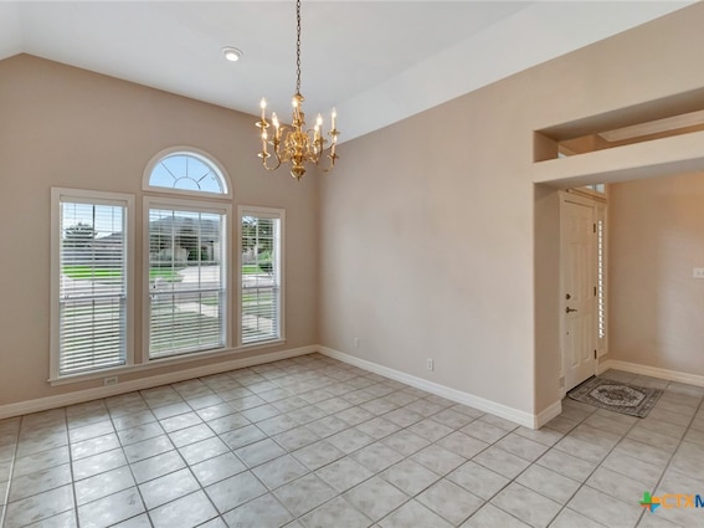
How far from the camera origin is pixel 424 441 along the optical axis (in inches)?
116

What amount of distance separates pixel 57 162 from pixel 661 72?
5329 millimetres

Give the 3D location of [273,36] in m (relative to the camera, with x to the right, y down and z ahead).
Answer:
(-0.73, -2.12, 3.25)

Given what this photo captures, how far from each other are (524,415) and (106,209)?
189 inches

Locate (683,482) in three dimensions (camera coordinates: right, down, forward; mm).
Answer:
(2242, 1478, 2398)

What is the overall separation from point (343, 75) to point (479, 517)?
4198 millimetres

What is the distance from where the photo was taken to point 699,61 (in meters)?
2.34

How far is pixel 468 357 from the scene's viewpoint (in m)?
3.68

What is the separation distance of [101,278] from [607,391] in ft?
19.1

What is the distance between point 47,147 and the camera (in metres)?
3.52

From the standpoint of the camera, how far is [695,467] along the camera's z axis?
257 centimetres

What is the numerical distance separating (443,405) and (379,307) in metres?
1.49

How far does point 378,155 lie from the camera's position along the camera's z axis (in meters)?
4.68

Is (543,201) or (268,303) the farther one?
(268,303)

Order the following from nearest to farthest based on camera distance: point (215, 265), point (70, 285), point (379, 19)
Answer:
point (379, 19)
point (70, 285)
point (215, 265)

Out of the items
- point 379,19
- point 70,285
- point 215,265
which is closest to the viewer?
point 379,19

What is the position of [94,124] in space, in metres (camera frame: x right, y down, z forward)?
(-2.80, -1.52, 3.78)

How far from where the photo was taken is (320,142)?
2.67 m

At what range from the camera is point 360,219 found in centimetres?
498

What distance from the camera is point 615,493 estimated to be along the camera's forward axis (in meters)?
2.29

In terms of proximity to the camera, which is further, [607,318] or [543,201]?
[607,318]

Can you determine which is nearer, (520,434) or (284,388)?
(520,434)

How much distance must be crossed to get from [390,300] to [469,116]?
231cm
